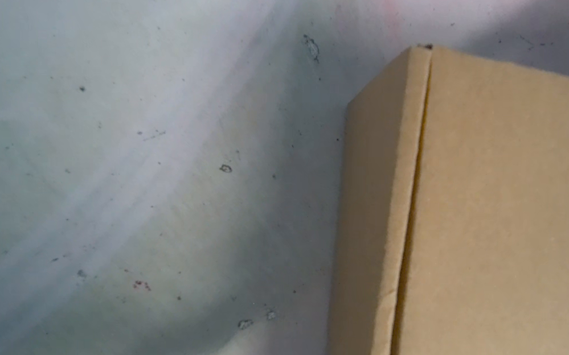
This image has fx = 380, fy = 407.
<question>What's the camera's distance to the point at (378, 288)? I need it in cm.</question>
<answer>9.0 centimetres or so.</answer>
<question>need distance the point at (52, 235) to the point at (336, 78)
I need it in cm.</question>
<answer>They're about 9.5 centimetres apart.</answer>
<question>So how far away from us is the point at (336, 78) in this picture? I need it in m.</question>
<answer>It's 0.134 metres away.</answer>
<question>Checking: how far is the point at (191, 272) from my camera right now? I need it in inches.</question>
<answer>It's roughly 4.7 inches from the lens.</answer>
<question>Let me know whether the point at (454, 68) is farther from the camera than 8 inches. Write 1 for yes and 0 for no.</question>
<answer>0</answer>
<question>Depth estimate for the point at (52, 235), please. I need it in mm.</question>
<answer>Approximately 113 millimetres.</answer>
